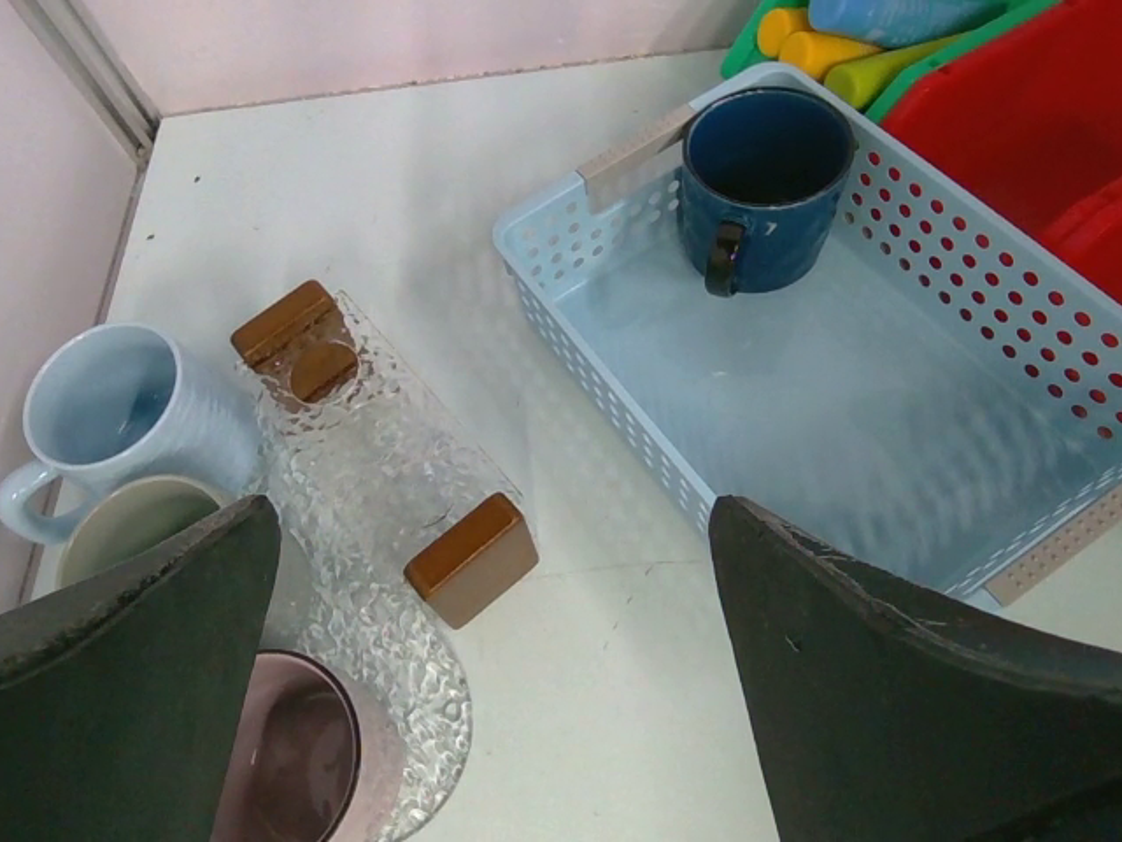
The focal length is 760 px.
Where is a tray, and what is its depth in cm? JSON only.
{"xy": [930, 399], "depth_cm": 42.0}
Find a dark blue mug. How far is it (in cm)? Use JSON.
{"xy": [770, 141], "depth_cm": 44.8}
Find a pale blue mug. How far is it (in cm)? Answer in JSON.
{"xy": [99, 393], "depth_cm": 44.3}
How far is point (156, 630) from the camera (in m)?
0.098
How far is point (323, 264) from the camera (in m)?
0.532
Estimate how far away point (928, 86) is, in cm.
42.3
